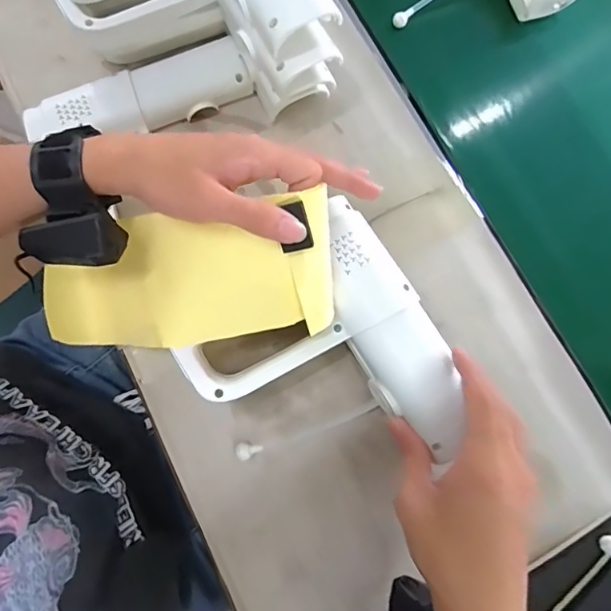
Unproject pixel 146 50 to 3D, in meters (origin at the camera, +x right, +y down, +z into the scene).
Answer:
(-0.151, -0.242, 0.406)

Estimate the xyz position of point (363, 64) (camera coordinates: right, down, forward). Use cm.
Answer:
(5.5, -23.7, 44.5)

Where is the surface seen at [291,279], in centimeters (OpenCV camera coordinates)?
(-1.1, -2.0, 33.1)

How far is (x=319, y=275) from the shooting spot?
330 millimetres

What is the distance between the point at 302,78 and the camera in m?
0.373

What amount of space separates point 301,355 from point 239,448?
0.098 m

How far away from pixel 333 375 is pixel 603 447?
230mm

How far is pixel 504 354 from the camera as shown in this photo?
1.452 ft

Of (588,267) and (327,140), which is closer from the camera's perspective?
(327,140)

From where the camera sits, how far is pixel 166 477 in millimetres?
514

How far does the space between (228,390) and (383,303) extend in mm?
129

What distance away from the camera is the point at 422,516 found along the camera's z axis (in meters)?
0.322

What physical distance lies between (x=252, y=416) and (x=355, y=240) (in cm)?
17.1

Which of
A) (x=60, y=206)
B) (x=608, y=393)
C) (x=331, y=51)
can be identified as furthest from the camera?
(x=608, y=393)

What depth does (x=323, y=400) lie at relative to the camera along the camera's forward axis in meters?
0.414

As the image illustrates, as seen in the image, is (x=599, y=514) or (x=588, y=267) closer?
(x=599, y=514)

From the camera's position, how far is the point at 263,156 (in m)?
0.279

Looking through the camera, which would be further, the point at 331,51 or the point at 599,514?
the point at 599,514

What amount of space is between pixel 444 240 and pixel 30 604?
41.1 centimetres

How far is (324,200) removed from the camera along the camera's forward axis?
1.000 feet

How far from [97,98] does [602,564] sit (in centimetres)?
55.4

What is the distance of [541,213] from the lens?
1068mm

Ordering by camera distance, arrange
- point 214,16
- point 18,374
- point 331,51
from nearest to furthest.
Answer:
point 331,51
point 214,16
point 18,374
